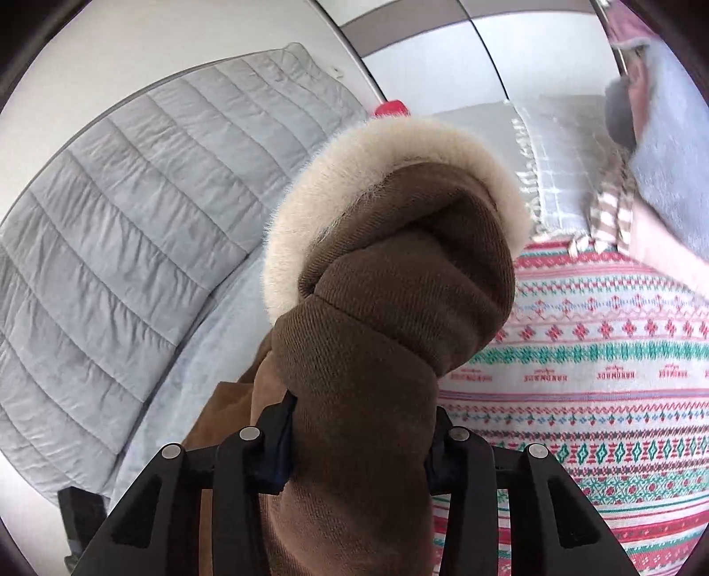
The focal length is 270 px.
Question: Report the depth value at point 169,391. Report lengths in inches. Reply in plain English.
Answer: The z-distance from the camera to point 169,391 is 17.1 in.

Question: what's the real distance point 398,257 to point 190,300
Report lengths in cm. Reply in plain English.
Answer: Between point 398,257 and point 190,300, the distance is 56.6 cm.

